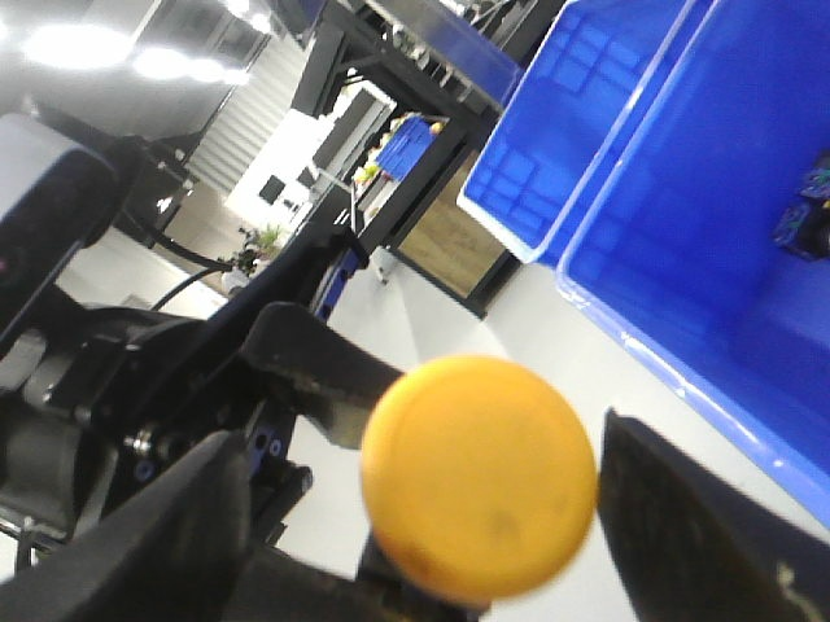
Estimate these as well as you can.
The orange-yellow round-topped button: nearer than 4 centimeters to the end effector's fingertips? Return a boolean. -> true
